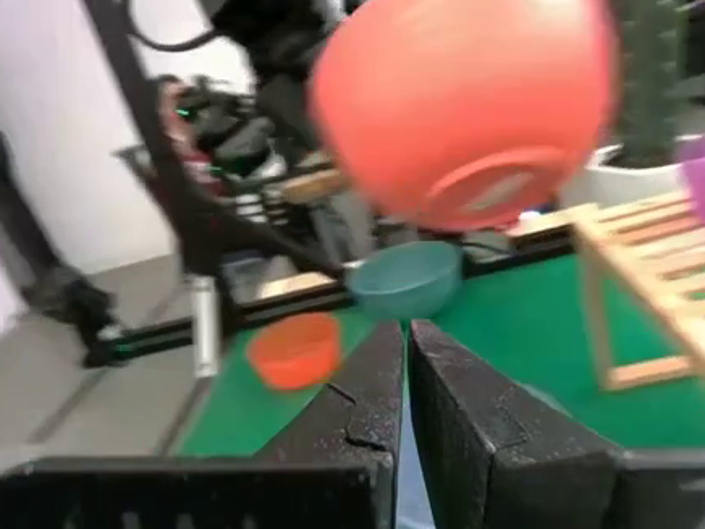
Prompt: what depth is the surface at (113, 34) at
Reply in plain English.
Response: The surface at (113, 34) sits 65.4 cm from the camera.

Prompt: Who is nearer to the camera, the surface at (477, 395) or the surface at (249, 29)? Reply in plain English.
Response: For the surface at (477, 395) versus the surface at (249, 29), closer to the camera is the surface at (477, 395).

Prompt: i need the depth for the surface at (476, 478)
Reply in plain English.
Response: Along the camera's viewing axis, the surface at (476, 478) is 6.5 cm out.

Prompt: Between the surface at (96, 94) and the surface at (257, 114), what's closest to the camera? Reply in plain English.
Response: Of the surface at (96, 94) and the surface at (257, 114), nearest the camera position is the surface at (257, 114).

